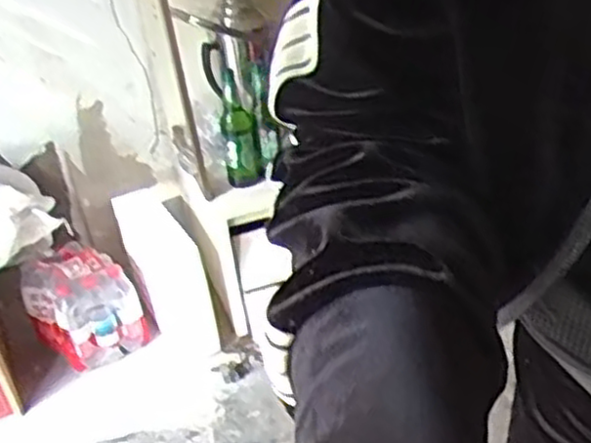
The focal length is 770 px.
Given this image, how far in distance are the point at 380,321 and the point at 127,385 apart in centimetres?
154.6

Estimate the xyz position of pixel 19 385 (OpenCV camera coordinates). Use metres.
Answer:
(-0.596, 0.355, 1.686)

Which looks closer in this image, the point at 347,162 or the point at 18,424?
the point at 347,162

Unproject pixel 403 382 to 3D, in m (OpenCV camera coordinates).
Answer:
(0.030, 0.044, 0.212)

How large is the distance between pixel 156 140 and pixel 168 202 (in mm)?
159

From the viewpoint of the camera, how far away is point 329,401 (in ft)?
0.729

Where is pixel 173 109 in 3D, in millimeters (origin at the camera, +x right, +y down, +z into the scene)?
(-245, -224, 1560)

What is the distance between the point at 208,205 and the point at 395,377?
4.496ft

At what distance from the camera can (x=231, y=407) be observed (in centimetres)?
156.7

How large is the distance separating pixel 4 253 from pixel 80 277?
208mm

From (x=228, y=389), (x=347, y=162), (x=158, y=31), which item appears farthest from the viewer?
(x=228, y=389)

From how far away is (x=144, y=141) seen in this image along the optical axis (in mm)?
1680

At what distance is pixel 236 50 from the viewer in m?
1.484

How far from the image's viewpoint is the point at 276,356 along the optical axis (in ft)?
0.904

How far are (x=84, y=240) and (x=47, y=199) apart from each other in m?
0.213

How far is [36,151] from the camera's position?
152.1 cm

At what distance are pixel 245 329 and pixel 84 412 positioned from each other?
376 mm

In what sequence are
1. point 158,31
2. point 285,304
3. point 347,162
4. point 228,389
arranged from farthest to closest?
point 228,389 → point 158,31 → point 347,162 → point 285,304

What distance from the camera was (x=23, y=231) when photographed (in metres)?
1.467

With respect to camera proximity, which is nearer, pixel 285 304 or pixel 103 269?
pixel 285 304

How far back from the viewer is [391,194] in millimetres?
280

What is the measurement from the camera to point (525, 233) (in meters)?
0.303
